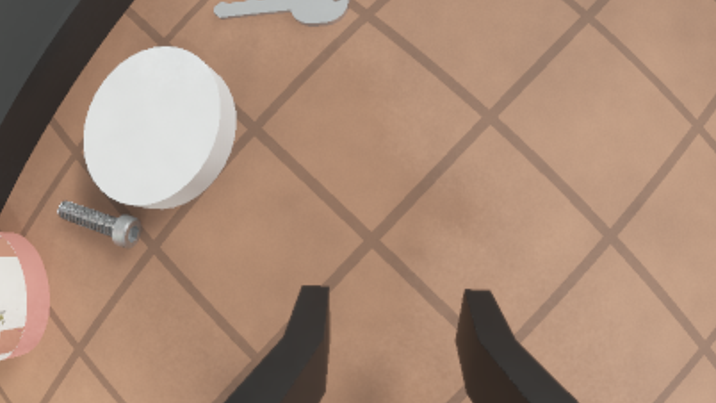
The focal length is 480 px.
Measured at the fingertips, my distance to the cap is 0.11 m.
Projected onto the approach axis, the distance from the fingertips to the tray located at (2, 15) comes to 0.13 m.
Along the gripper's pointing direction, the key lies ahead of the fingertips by 0.09 m.
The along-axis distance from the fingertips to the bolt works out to 0.05 m.
